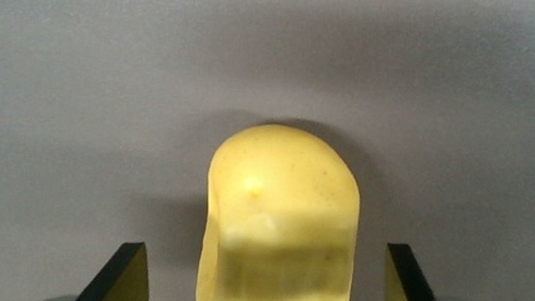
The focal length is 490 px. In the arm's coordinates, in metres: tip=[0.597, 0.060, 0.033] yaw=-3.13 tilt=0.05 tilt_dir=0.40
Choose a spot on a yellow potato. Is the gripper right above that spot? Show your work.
Yellow potato: pixel (281, 236)
Spot straight below the gripper: (266, 281)
Gap right in the picture ~ 0.007 m
Gap up in the picture ~ 0.026 m
Picture right, in the arm's axes = (cos(yaw), sin(yaw)) = (cos(-3.13), sin(-3.13)) = (-1.000, -0.012)
Picture up, in the arm's axes = (-sin(yaw), cos(yaw)) = (0.012, -1.000)
Move = gap right * picture right + gap up * picture up = 0.007 * (-1.000, -0.012) + 0.026 * (0.012, -1.000) = (-0.007, -0.026) m
Goal = tip + move = (0.597, 0.060) + (-0.007, -0.026) = (0.590, 0.034) m
Length of the move = sqrt((-0.007)**2 + (-0.026)**2) = 0.027 m
Lined up (within 0.02 m)? 0.027 >= 0.02, so no
